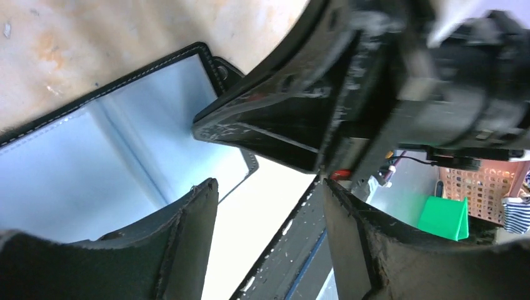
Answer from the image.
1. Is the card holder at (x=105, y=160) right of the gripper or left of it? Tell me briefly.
The card holder at (x=105, y=160) is positioned to the gripper's left.
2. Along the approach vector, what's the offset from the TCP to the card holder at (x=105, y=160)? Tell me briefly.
The gripper's remaining advance to be level with the card holder at (x=105, y=160) is 0.6 cm.
